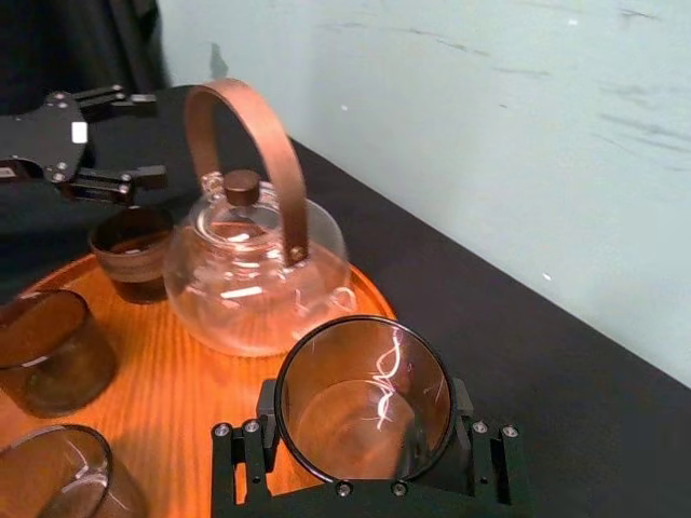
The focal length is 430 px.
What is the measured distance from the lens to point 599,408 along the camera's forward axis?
0.297 meters

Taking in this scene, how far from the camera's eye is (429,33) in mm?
377

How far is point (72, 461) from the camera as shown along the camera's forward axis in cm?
24.2

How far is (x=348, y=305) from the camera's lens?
0.857ft

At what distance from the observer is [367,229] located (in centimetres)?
45.6

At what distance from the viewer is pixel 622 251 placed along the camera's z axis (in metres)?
0.317

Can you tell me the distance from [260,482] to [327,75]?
48.1 cm

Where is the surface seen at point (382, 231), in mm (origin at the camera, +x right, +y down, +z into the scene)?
(37, -36, 454)

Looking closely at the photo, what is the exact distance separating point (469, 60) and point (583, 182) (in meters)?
0.139

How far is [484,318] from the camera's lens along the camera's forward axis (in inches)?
14.18

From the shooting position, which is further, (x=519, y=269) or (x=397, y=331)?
(x=519, y=269)

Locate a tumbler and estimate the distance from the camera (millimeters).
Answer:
(54, 475), 240 millimeters

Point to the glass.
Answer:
(364, 398)

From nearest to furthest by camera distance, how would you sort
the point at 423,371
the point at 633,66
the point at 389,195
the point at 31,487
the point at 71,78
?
1. the point at 423,371
2. the point at 31,487
3. the point at 633,66
4. the point at 389,195
5. the point at 71,78

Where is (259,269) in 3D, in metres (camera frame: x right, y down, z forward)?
(-0.059, 0.002, 0.285)

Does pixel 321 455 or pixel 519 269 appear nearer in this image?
pixel 321 455

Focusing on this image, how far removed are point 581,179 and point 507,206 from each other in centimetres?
7.1

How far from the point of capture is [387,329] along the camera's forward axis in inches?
7.30

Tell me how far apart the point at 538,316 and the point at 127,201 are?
341 millimetres
